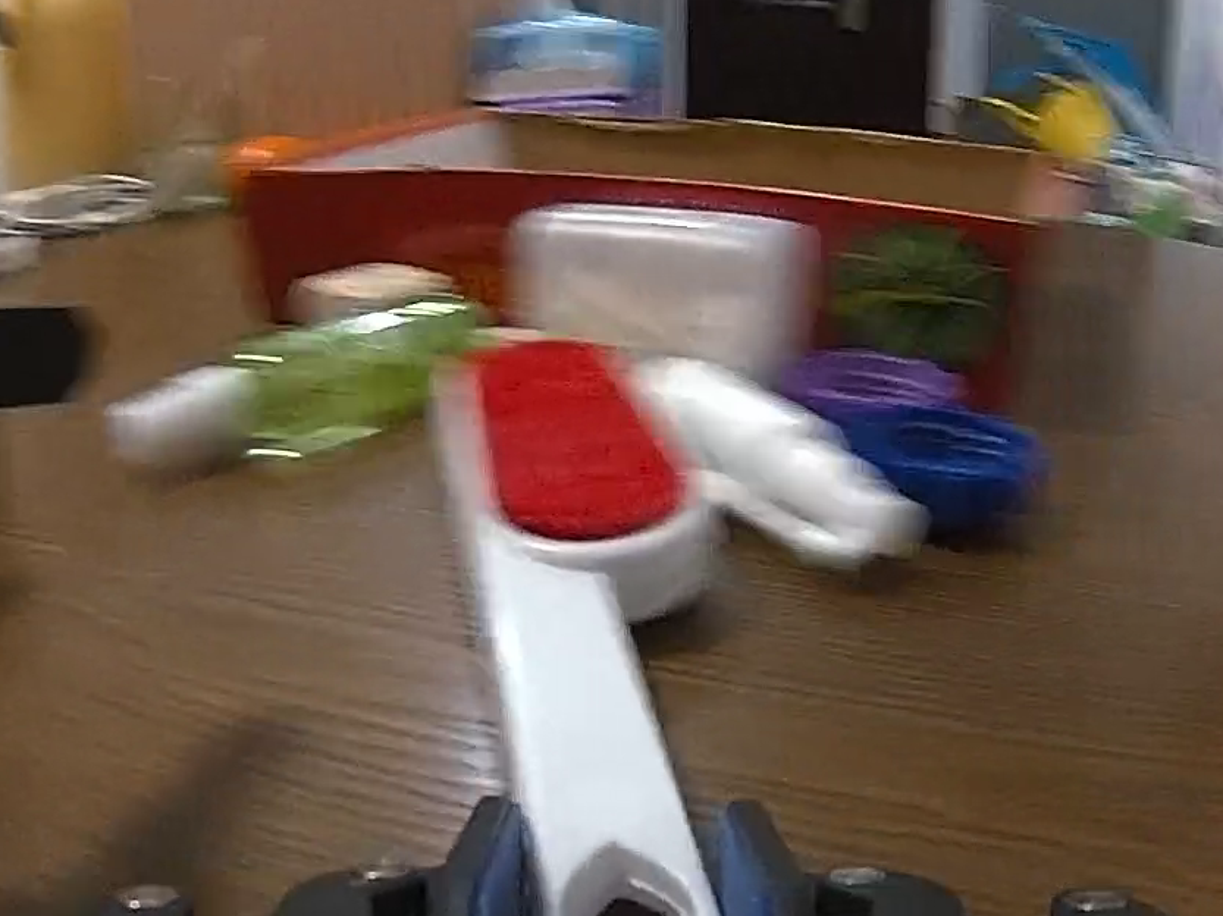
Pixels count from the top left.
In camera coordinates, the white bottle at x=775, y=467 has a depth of 279 mm.
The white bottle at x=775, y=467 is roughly 34 mm across.
